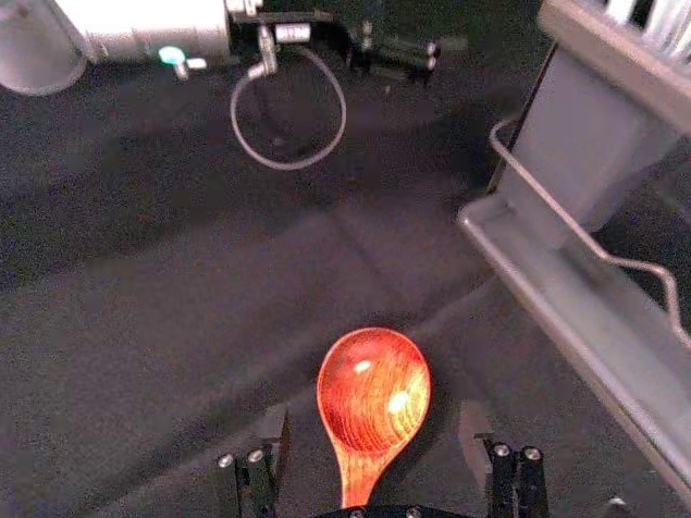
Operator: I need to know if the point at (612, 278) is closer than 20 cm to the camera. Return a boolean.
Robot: False
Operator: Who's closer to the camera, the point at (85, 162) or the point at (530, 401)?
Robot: The point at (530, 401)
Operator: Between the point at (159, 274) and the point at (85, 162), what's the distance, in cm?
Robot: 13.2 cm
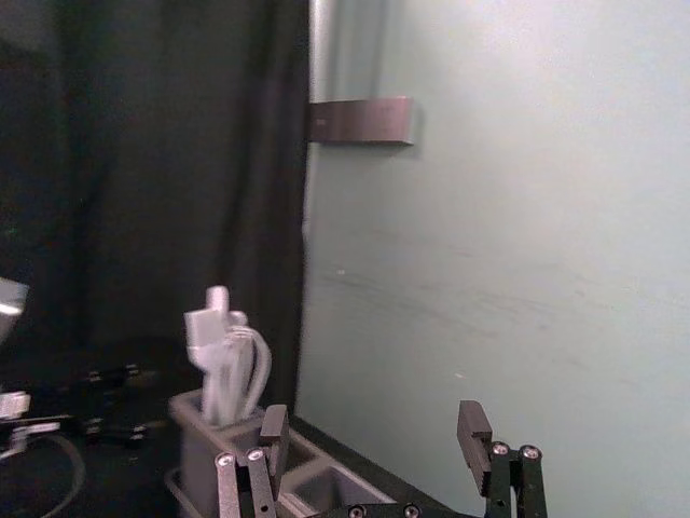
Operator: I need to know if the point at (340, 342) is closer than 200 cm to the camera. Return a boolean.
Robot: True
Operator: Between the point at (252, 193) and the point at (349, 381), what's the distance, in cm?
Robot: 49.4 cm
